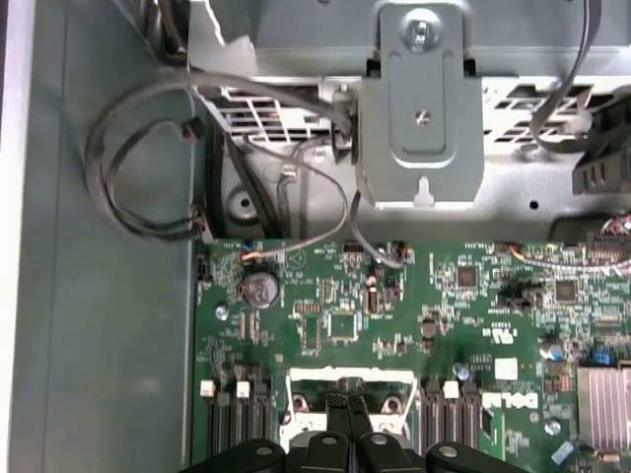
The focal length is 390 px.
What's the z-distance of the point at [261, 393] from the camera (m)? Relative to the camera, the point at [261, 393] sits at a depth of 0.214 m.
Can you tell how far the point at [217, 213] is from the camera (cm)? From the viewpoint of this photo, the point at [217, 213] is 25.3 cm away.
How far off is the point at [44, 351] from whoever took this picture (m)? The estimated depth of the point at [44, 351] from the camera is 0.113 m.
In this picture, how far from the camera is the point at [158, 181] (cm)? Seen from the camera, the point at [158, 181] lies at a depth of 18.9 cm.
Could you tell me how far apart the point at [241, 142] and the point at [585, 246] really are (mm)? The Euclidean distance from the point at [241, 142] to the point at [585, 246] measures 221 mm.
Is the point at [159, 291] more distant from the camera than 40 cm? Nope.
